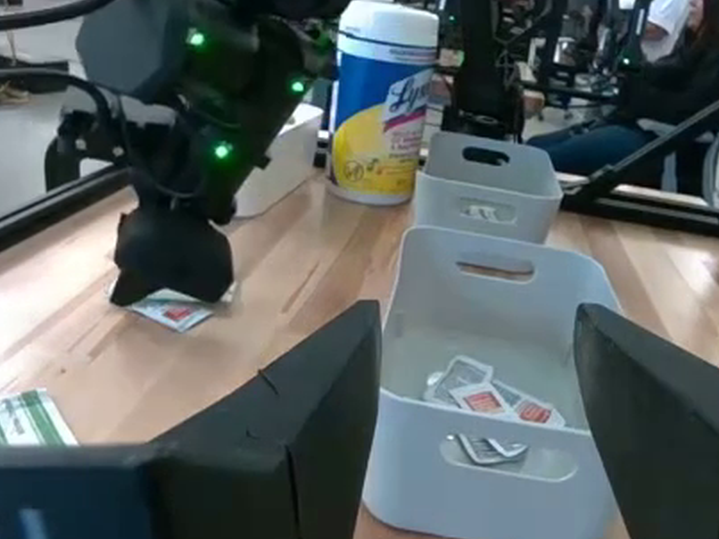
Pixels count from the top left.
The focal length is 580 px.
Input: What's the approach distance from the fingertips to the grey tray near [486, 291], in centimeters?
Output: 30
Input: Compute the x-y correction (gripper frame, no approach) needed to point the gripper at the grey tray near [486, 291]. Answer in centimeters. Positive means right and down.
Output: (3, 13)
